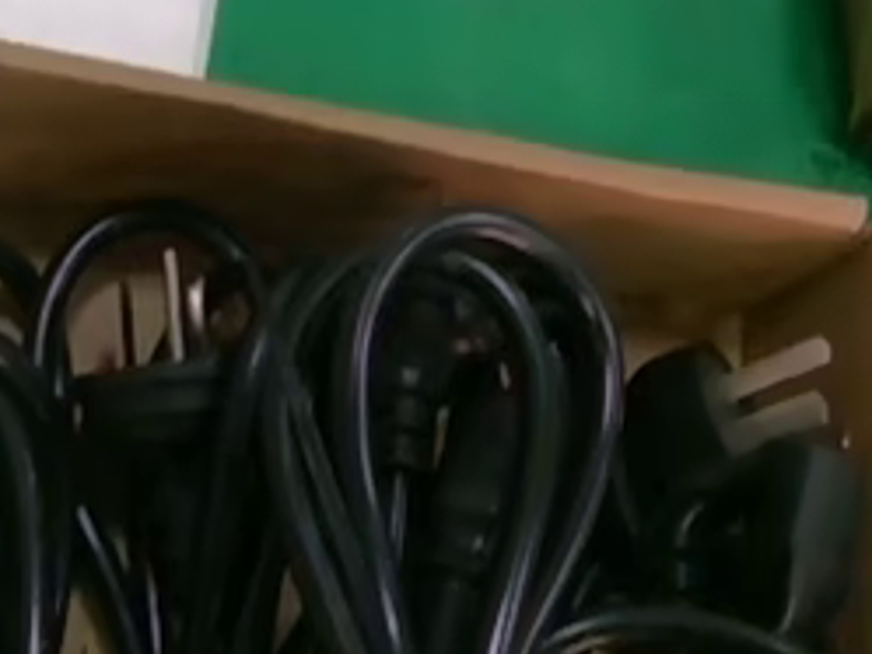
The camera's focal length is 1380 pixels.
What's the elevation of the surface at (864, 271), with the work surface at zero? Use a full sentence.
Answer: The surface at (864, 271) is 4.9 cm above the work surface.
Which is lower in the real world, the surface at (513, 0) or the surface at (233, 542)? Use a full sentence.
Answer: The one that's lower is the surface at (513, 0).
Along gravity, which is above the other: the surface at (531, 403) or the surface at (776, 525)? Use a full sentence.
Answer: Of the surface at (531, 403) and the surface at (776, 525), the surface at (531, 403) is higher.
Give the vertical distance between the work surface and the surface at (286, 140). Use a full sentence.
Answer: The surface at (286, 140) is 5.3 cm above the work surface.
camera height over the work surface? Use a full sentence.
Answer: The lens's height over the work surface is 27.2 cm.
